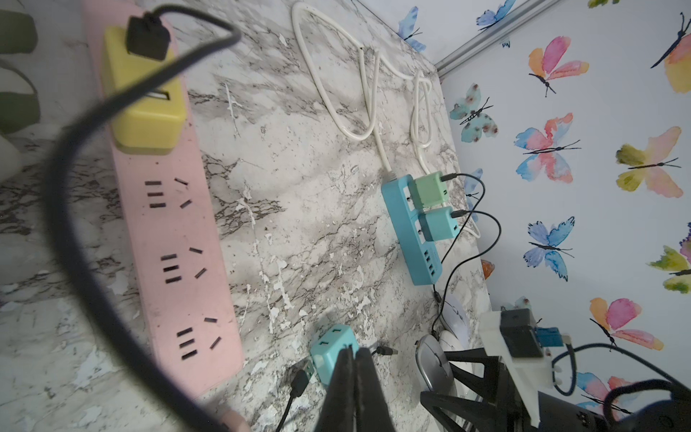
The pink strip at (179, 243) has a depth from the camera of 147 mm.
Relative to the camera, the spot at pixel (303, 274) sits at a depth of 238 mm.
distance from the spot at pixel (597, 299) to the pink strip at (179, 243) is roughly 798 mm
